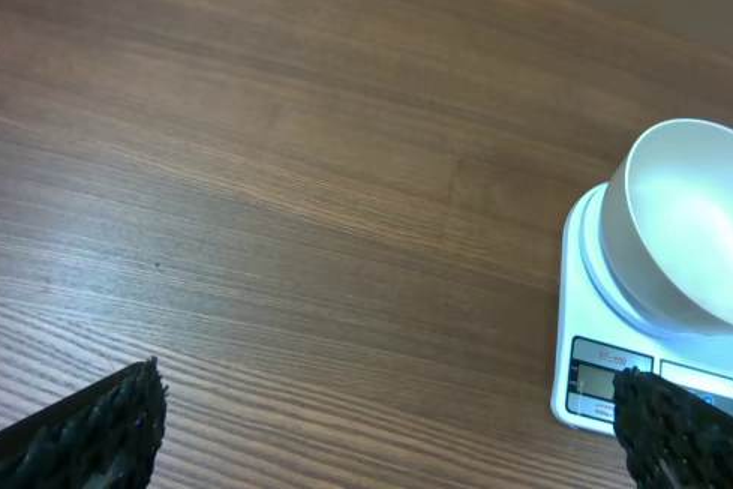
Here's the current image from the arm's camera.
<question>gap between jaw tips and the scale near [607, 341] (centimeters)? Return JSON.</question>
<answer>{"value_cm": 31.5}</answer>
